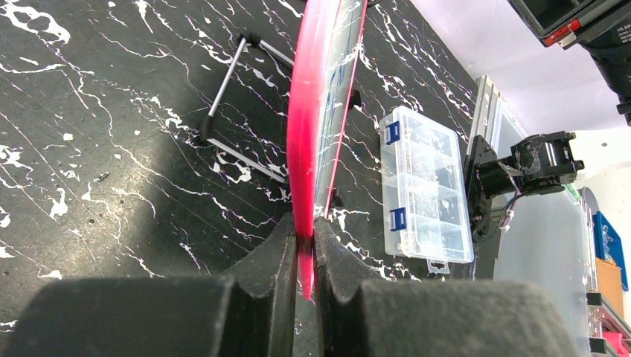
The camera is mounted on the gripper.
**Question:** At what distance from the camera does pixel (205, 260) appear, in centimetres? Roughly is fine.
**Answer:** 28

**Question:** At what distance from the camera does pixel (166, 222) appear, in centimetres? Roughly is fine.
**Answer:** 27

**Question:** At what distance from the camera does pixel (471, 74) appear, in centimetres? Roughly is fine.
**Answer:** 72

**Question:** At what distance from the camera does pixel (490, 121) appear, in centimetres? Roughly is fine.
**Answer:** 69

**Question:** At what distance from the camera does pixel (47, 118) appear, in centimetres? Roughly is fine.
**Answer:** 24

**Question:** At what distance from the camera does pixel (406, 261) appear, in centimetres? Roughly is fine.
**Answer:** 43

